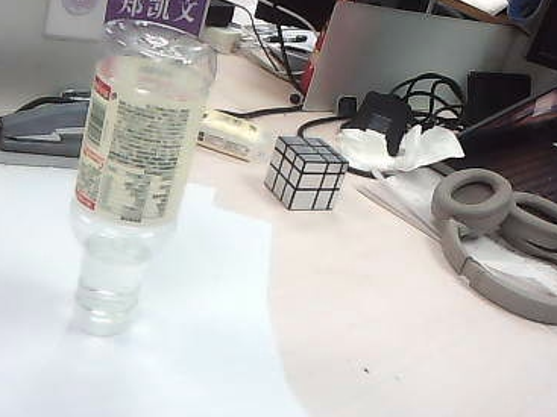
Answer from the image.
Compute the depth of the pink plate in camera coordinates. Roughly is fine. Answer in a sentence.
No pink plate in view, so I can't say.
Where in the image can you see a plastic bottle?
(131, 176)
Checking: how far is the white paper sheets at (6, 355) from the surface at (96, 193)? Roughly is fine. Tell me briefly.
About 5 inches.
